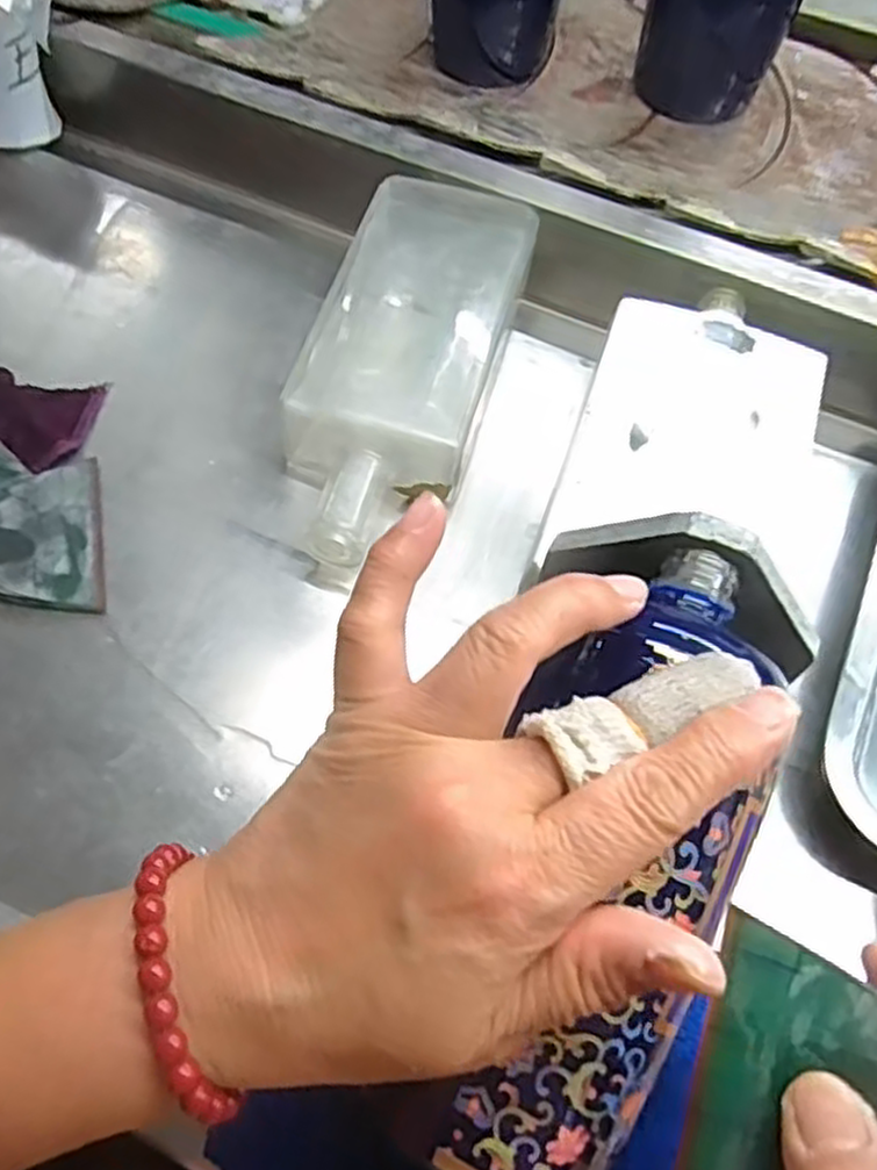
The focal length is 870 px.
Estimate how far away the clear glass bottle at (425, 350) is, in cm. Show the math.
Edges: (453, 187), (325, 567)
Real size ~ 20.5 cm
Apparent size = sqrt((453 - 325)**2 + (567 - 187)**2) = 401 px
Distance from the camera = focal length * real size / apparent size = 870 * 20.5 / 401 = 44.5 cm
